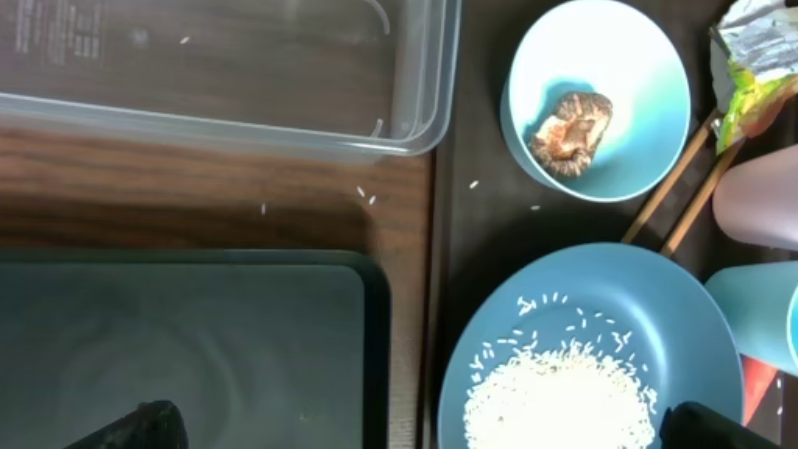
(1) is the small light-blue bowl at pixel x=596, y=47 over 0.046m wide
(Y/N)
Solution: Y.
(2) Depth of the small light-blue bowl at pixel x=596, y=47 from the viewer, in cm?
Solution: Around 32.5cm.
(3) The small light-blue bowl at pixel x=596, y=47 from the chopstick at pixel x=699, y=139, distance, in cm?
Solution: They're about 10.6cm apart.
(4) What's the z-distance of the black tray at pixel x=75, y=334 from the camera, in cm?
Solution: It's about 27.7cm away.
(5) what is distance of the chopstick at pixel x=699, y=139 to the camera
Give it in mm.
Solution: The chopstick at pixel x=699, y=139 sits about 361mm away.
